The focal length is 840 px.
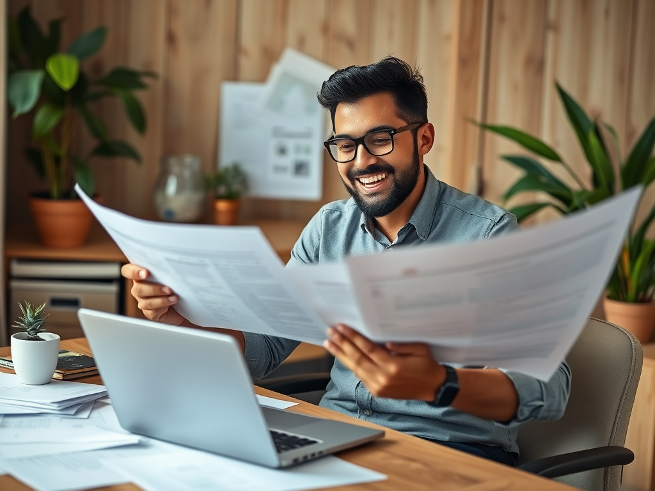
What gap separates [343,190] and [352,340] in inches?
94.4

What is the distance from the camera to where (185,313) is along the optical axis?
143 cm

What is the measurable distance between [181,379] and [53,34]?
222 centimetres

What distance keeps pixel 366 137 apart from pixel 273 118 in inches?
71.7

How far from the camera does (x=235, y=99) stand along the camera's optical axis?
3.41m

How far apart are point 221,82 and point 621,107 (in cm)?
169

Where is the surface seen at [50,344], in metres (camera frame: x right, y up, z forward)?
(-0.47, -0.17, 1.44)

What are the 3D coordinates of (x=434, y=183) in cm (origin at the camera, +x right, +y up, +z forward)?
(22, 13, 173)

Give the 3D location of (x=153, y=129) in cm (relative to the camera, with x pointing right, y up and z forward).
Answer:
(-70, 47, 339)

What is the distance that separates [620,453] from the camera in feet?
4.61

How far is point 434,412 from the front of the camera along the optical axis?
5.07 ft

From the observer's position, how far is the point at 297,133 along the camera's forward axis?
3.44 m

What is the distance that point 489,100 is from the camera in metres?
3.49

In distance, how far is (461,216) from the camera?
5.49 feet

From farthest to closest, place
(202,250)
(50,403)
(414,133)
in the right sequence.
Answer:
(414,133) → (50,403) → (202,250)

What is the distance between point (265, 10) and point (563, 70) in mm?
1268

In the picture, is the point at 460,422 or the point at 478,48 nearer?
the point at 460,422

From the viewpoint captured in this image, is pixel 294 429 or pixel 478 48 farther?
pixel 478 48

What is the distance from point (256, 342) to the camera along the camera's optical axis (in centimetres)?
169

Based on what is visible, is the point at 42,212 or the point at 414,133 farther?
the point at 42,212

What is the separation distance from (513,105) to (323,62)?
817 mm

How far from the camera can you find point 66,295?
9.32ft

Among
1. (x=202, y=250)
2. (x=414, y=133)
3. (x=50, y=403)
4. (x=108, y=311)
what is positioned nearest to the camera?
(x=202, y=250)
